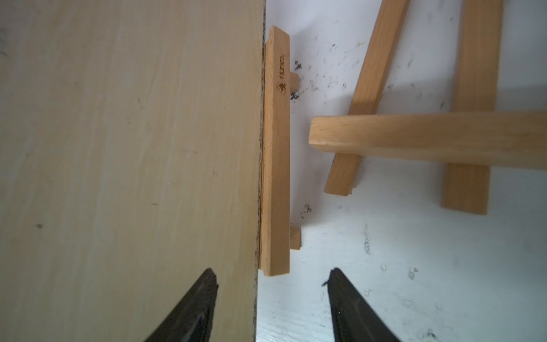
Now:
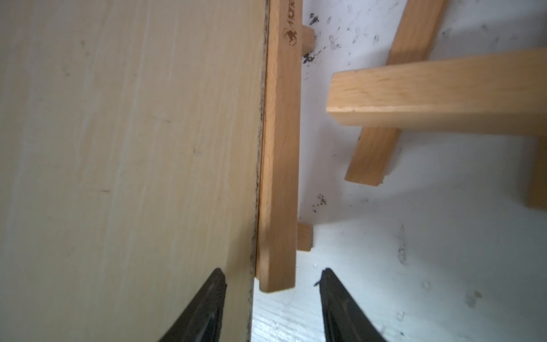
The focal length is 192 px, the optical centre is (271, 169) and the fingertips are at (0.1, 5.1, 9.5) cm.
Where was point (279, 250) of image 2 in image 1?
[277, 246]
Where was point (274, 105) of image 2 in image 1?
[271, 139]
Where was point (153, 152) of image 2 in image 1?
[187, 176]
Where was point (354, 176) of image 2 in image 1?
[330, 189]
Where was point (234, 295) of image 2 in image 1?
[242, 284]
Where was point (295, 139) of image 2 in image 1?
[287, 163]
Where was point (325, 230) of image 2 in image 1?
[310, 232]
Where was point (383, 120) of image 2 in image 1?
[347, 150]
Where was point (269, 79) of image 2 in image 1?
[266, 118]
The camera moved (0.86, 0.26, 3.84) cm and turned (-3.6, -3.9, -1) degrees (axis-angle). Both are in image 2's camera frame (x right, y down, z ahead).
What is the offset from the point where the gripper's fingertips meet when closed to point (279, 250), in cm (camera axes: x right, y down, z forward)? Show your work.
Same point in image 1: (277, 246)
Lens distortion: small, but non-square pixels can throw off triangulation
Depth ≈ 9.8 cm
Right of the camera ≈ 0.4 cm
Down from the camera ≈ 3.9 cm
From the fingertips = (right, down, depth) − fingertips = (0.4, 3.9, 9.8) − (0.1, 5.1, 9.5) = (0.3, -1.2, 0.3) cm
Would the fingertips close on that exact spot? maybe
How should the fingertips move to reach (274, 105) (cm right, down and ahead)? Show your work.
Same point in image 1: (271, 139)
Lens distortion: small, but non-square pixels can throw off triangulation
Depth ≈ 11.0 cm
Right of the camera ≈ 0.2 cm
Down from the camera ≈ -3.4 cm
From the fingertips = (right, down, depth) − fingertips = (0.2, -3.4, 11.0) − (0.1, 5.1, 9.5) = (0.1, -8.5, 1.5) cm
Would the fingertips close on that exact spot? no
